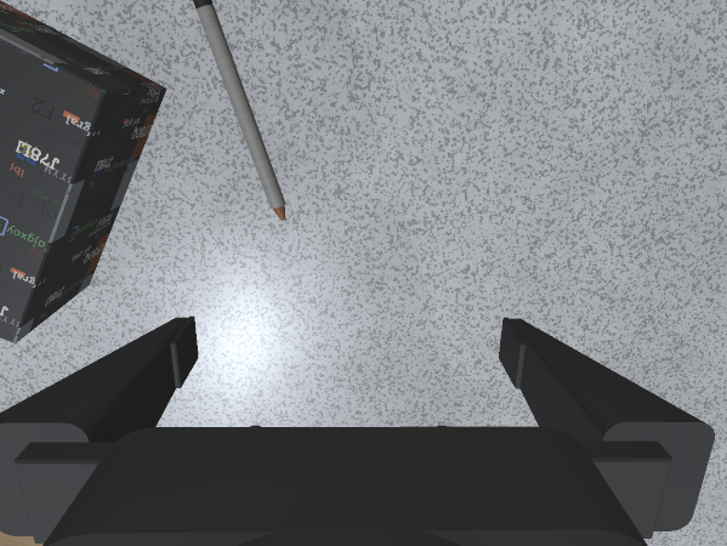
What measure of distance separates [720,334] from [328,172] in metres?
0.243

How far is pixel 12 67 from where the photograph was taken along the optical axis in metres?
0.172

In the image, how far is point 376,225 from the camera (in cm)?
26.4

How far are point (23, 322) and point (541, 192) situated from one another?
9.56 inches

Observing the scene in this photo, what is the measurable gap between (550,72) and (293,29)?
122mm

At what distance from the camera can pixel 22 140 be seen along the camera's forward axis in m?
0.180

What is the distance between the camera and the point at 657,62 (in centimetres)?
24.2

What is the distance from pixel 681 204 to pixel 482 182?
0.107 m

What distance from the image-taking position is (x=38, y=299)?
20.9cm

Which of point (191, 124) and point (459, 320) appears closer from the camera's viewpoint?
point (191, 124)

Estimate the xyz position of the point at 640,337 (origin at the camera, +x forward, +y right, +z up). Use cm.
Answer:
(29.4, 15.9, -3.7)

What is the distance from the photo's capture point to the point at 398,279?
0.275m

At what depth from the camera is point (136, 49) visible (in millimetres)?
231

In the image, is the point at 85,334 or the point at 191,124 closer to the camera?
the point at 191,124

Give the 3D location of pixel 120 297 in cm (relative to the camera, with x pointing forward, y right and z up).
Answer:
(27.3, -13.0, -1.3)

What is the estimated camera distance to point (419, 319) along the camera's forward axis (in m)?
0.284

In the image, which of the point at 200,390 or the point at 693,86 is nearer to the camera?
the point at 693,86

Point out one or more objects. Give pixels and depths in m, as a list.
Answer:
- pen (237,94): 0.232 m
